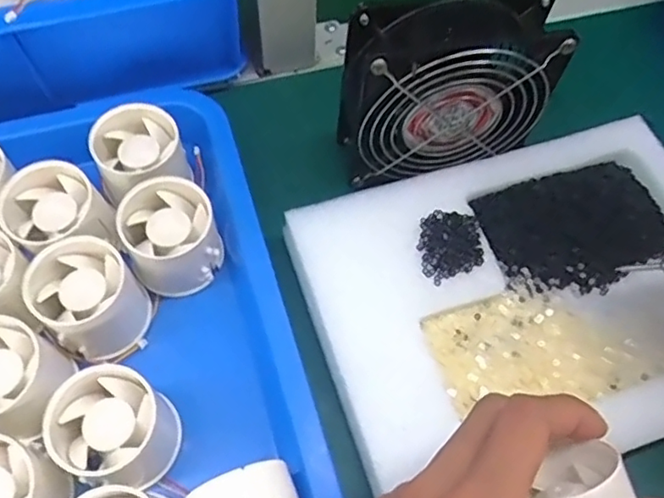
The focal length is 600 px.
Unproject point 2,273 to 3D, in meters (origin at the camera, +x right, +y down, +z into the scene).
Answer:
(-0.178, 0.013, 0.321)

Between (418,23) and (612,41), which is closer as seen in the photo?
(418,23)

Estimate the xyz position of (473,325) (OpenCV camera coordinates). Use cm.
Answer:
(8.0, 4.4, 34.2)

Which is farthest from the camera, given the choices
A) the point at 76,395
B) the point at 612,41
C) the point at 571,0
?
the point at 571,0

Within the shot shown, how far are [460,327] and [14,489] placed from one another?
0.239 metres

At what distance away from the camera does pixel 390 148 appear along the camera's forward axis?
36.6 cm

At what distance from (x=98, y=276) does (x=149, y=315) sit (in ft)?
0.133

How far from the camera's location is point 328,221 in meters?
0.356

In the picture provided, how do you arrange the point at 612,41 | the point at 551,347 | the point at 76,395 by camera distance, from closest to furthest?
the point at 76,395 → the point at 551,347 → the point at 612,41

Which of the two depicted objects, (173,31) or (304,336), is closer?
(304,336)

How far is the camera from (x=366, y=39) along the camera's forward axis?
1.076ft

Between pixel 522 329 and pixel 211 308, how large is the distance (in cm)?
18.5

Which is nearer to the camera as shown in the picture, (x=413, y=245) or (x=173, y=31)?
(x=413, y=245)

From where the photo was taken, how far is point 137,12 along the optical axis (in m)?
0.376

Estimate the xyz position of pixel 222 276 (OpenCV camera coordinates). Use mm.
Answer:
(-67, 17, 367)

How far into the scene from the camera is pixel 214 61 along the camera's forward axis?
428 millimetres

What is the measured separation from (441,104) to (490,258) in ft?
0.307

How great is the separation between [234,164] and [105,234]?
0.286 ft

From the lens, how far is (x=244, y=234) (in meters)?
0.351

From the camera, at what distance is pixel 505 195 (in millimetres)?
372

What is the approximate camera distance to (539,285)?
0.359 metres

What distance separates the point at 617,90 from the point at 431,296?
32.7 centimetres

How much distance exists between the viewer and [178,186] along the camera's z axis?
13.21 inches
